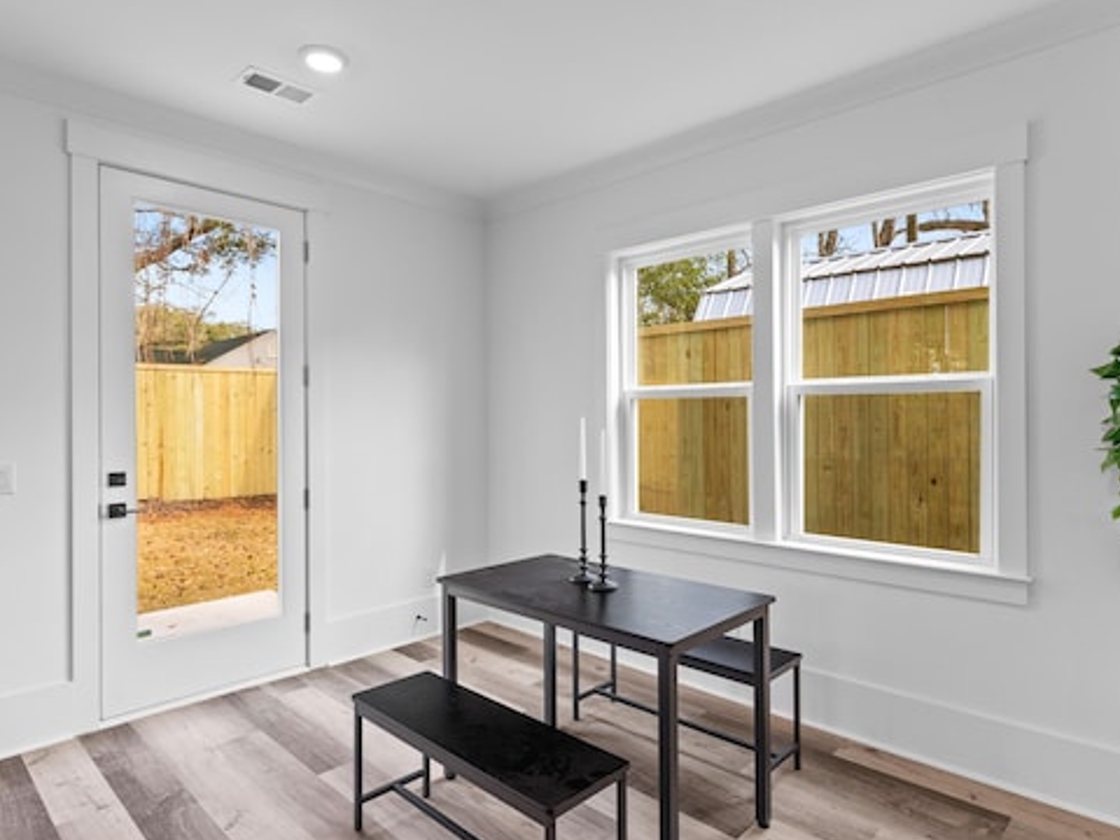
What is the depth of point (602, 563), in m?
2.522
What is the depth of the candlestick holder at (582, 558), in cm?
262.5
